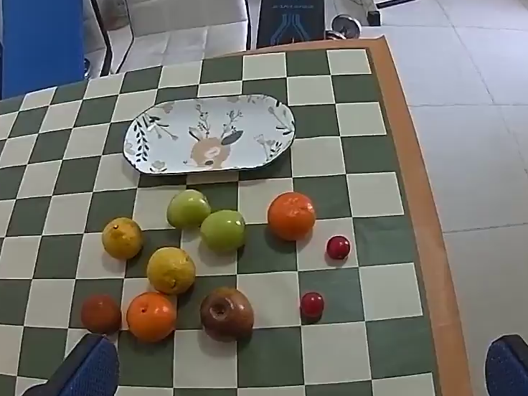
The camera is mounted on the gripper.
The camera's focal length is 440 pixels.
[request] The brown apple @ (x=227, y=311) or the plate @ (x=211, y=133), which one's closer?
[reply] the brown apple
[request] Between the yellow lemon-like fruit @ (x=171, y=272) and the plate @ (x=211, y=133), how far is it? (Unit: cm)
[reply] 26.4 centimeters
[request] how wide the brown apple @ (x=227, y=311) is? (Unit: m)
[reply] 0.062 meters
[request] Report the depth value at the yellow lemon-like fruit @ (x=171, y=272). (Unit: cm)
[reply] 51.9 centimeters
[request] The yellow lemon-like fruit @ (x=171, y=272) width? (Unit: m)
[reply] 0.061 meters
